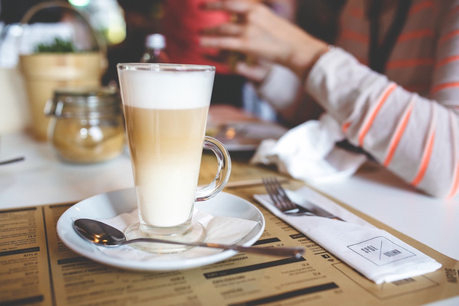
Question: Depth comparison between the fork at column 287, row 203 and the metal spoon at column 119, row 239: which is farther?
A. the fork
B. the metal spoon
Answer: A. the fork

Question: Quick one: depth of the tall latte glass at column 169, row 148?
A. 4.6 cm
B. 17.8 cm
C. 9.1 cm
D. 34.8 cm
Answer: D. 34.8 cm

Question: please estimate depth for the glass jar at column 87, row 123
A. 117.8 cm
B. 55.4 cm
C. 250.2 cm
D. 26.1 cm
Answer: B. 55.4 cm

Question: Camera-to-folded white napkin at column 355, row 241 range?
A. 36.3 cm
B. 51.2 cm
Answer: A. 36.3 cm

